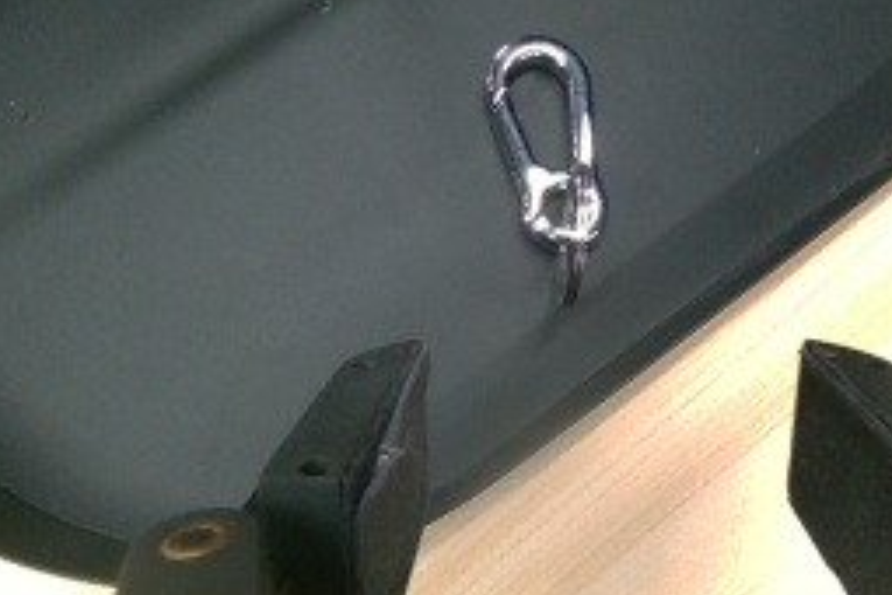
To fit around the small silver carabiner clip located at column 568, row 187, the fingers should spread 2 cm.
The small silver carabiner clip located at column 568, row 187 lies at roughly 17 cm from the camera.
